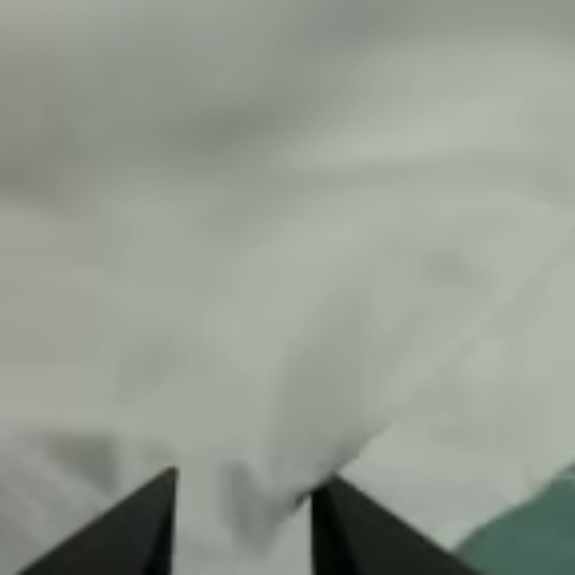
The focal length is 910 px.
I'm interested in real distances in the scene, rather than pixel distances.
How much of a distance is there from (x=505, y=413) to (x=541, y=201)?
59 millimetres

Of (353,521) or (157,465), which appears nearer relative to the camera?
(353,521)

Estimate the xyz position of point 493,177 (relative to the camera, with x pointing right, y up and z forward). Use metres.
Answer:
(0.040, 0.021, 0.181)

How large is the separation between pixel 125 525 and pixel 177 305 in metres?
0.059

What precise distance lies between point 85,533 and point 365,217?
0.277 feet

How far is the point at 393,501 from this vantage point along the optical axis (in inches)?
9.58

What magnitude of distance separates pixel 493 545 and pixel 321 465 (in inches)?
2.55

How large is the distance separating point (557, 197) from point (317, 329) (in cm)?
5.8

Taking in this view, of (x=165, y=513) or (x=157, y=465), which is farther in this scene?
(x=157, y=465)

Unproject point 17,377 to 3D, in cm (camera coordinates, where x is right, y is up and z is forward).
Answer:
(-6.8, -2.3, 22.6)

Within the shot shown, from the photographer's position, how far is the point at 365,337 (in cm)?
20.6

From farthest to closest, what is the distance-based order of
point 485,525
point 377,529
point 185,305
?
point 485,525 > point 185,305 > point 377,529

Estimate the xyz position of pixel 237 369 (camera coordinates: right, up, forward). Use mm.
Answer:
(-12, -19, 216)

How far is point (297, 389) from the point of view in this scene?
0.217m

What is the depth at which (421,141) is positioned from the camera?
0.176 meters

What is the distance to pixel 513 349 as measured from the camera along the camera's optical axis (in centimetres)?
20.6

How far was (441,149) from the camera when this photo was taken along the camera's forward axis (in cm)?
17.7

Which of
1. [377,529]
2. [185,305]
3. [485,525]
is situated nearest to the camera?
[377,529]

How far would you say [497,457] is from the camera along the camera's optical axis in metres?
0.229

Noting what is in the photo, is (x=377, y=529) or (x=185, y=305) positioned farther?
(x=185, y=305)

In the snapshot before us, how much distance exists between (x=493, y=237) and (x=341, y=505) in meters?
0.062

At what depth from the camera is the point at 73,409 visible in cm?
23.0

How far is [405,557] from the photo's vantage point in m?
0.147
